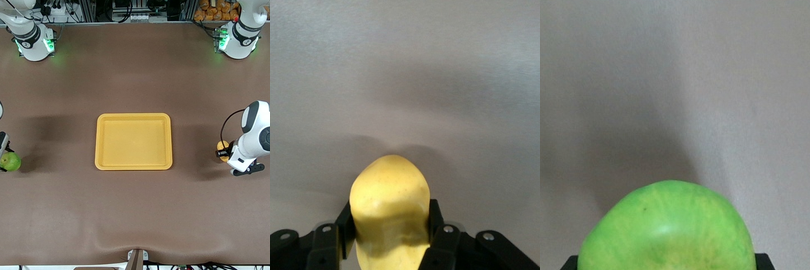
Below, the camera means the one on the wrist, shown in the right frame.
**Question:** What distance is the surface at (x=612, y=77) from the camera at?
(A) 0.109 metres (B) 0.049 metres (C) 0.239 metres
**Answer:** (C) 0.239 metres

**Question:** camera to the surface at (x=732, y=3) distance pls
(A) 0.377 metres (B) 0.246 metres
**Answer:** (B) 0.246 metres

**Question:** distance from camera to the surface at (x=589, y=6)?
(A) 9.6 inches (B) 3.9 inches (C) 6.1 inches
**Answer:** (A) 9.6 inches

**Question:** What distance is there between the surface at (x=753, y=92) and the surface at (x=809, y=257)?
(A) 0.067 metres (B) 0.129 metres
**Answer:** (B) 0.129 metres

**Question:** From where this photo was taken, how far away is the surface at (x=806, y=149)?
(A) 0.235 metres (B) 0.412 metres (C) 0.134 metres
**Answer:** (A) 0.235 metres

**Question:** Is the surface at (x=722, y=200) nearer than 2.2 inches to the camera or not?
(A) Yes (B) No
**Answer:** (B) No

